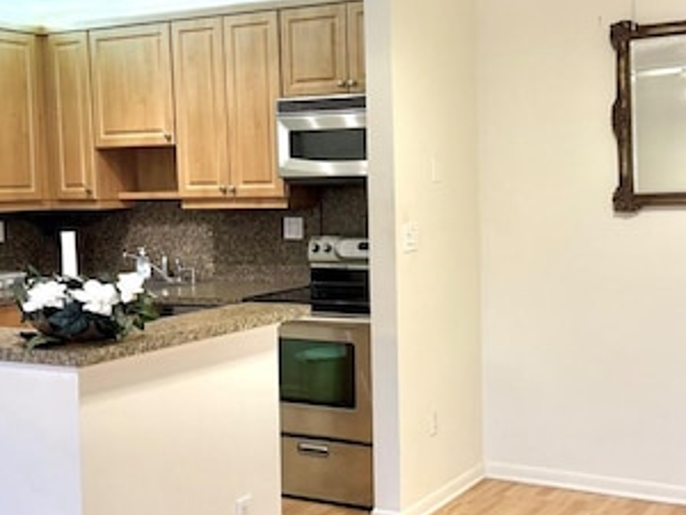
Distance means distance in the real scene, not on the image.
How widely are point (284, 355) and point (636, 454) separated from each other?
161 centimetres

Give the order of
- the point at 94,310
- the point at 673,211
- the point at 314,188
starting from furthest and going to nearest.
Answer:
the point at 314,188, the point at 673,211, the point at 94,310

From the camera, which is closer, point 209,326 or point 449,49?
point 209,326

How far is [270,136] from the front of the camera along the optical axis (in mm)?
4977

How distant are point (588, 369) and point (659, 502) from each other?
0.63m

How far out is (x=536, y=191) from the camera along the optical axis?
4.53 metres

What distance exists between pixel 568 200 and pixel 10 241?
3.30 m

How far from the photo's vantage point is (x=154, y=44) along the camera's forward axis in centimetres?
535

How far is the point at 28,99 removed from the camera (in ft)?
18.7

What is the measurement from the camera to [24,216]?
6104 millimetres

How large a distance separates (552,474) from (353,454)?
920 millimetres

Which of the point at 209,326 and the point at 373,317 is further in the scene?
the point at 373,317

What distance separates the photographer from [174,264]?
5.86 meters

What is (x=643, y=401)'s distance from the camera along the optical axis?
434 cm

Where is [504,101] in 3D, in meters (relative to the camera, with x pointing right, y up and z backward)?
(0.73, 0.70, -4.57)

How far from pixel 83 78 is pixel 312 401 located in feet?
7.55

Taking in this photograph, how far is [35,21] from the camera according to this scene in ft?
19.3

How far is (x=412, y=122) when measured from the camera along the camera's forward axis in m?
4.18

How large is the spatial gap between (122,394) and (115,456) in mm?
162

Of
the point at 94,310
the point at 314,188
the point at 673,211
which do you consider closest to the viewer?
the point at 94,310

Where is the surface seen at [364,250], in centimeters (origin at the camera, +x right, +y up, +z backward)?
(10, 3, -447)

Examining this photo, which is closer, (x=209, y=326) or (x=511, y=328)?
(x=209, y=326)

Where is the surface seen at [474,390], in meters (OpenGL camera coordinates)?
(0.61, -0.61, -4.70)
